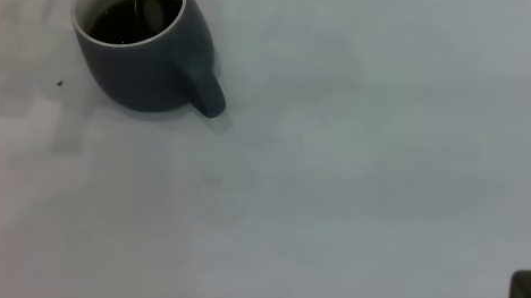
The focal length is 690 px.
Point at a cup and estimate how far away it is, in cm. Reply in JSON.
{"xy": [162, 73], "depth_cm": 50.5}
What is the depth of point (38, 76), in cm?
56.2
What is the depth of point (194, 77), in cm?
50.8
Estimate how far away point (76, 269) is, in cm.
48.2
